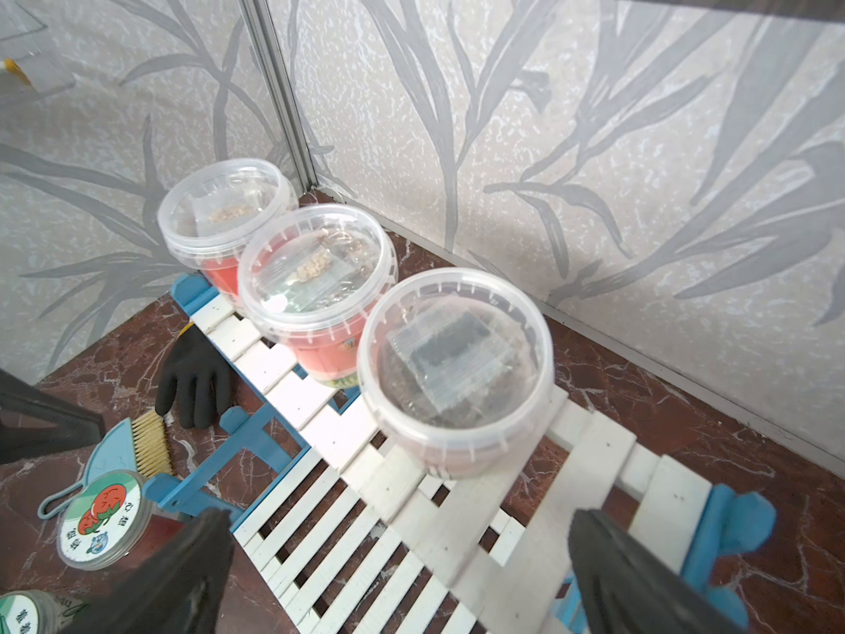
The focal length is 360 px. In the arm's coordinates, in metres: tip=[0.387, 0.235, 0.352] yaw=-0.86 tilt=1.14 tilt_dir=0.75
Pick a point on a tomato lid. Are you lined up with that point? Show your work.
Tomato lid: at (106, 518)
Where the gripper would land, going straight down: (418, 559)
Offset right in the picture ≈ -0.319 m
Offset up in the picture ≈ 0.056 m
Picture right, in the arm's axes = (cos(yaw), sin(yaw)) = (cos(-0.86), sin(-0.86)) = (0.652, -0.758)
Picture up, in the arm's axes = (-sin(yaw), cos(yaw)) = (0.758, 0.652)
Move = offset right × picture right + offset up × picture up = -0.319 × (0.652, -0.758) + 0.056 × (0.758, 0.652) = (-0.166, 0.278) m
Goal = tip + move = (0.387, 0.235) + (-0.166, 0.278) = (0.221, 0.513) m
Distance to move = √((-0.166)² + 0.278²) = 0.324 m
Lined up (within 0.02 m)? 0.324 ≥ 0.02, so no
